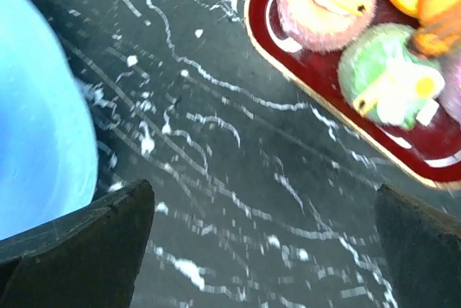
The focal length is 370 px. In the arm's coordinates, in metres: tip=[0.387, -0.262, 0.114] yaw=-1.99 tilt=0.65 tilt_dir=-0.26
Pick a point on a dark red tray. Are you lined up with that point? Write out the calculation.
Dark red tray: at (449, 159)
Spot straight below the gripper: (282, 135)
Offset right in the image ≈ 0.102 m
Offset up in the image ≈ -0.011 m
Image right, in the arm's axes = (cos(yaw), sin(yaw)) = (cos(-1.99), sin(-1.99)) = (-0.407, -0.913)
Image up, in the arm's axes = (-sin(yaw), cos(yaw)) = (0.913, -0.407)
Move = offset right × image right + offset up × image up = 0.102 × (-0.407, -0.913) + (-0.011) × (0.913, -0.407) = (-0.052, -0.089) m
New position = tip + move = (0.387, -0.262) + (-0.052, -0.089) = (0.335, -0.351) m
Length of the move = √((-0.052)² + (-0.089)²) = 0.103 m
Lined up (within 0.02 m)? 0.103 ≥ 0.02, so no
